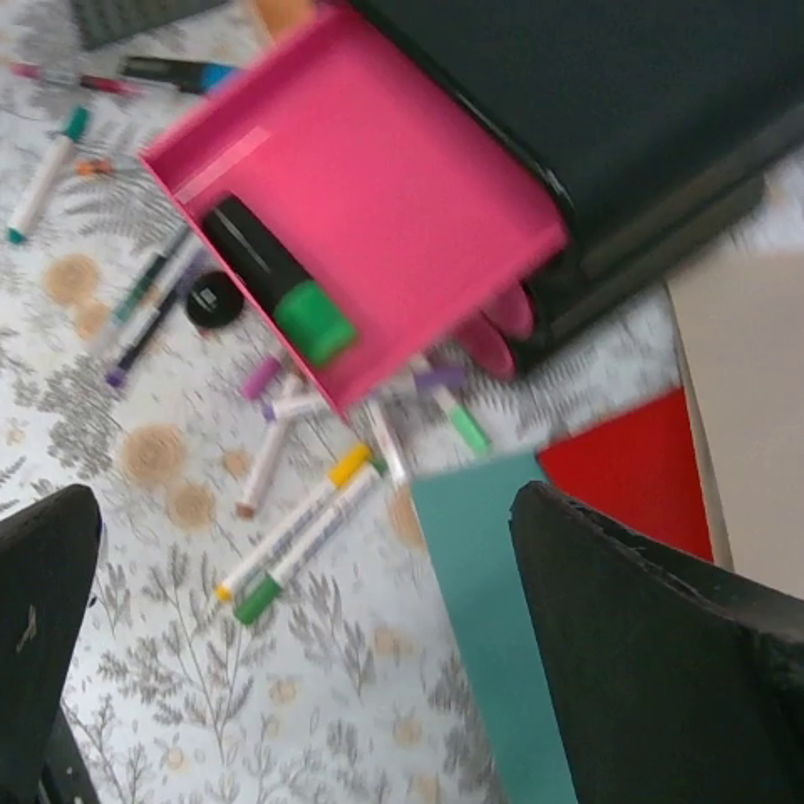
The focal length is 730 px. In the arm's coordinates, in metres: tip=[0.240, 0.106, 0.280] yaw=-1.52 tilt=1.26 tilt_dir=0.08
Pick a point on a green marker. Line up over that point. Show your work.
Green marker: at (362, 484)
Where the gripper would land: (352, 628)
Gap right in the image: about 0.008 m
Gap up in the image: about 0.081 m
Image right, in the arm's axes = (cos(yaw), sin(yaw)) = (cos(-1.52), sin(-1.52)) = (0.051, -0.999)
Image up, in the arm's axes = (-sin(yaw), cos(yaw)) = (0.999, 0.051)
Move = gap right * image right + gap up * image up = 0.008 * (0.051, -0.999) + 0.081 * (0.999, 0.051) = (0.081, -0.004) m
Target = tip + move = (0.240, 0.106) + (0.081, -0.004) = (0.321, 0.102) m
Distance to move = sqrt(0.081^2 + (-0.004)^2) = 0.081 m
Lined up before moving (within 0.02 m)? 0.081 >= 0.02, so no
